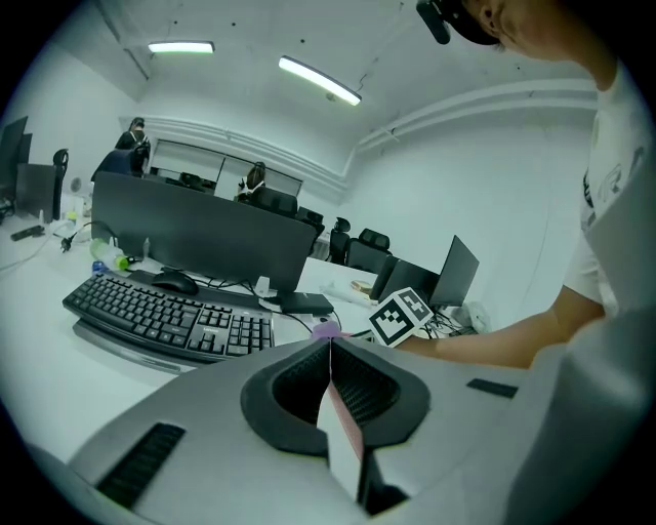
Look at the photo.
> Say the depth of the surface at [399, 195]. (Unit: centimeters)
about 209.2 centimeters
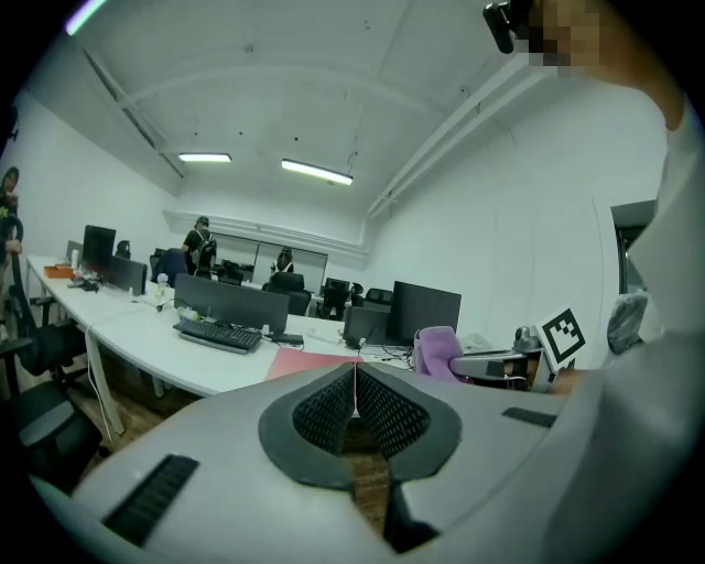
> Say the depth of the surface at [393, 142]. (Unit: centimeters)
about 216.0 centimeters
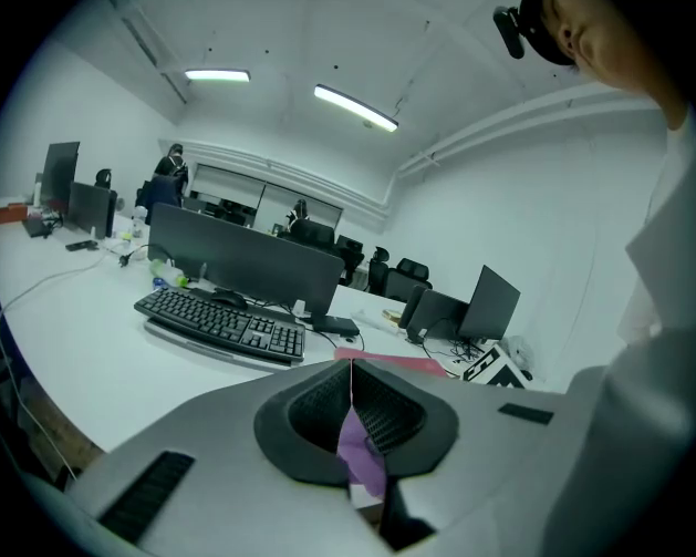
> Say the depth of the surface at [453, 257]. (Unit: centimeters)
about 180.8 centimeters
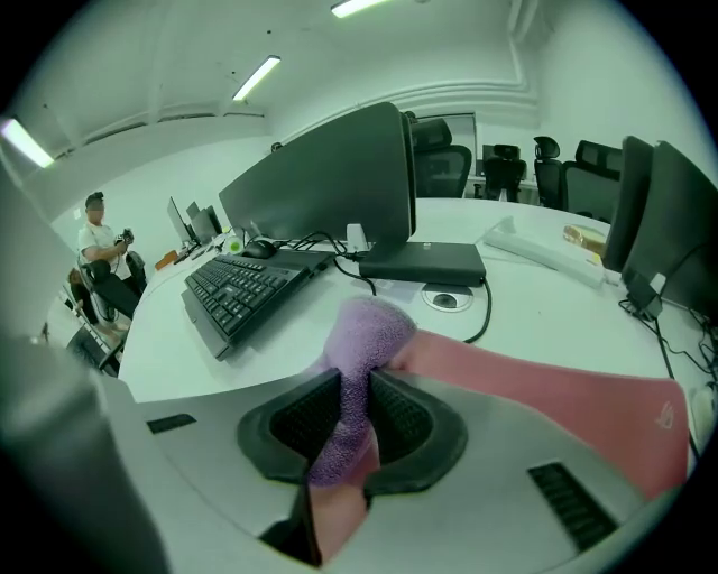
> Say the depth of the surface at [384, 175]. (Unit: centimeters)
about 25.0 centimeters
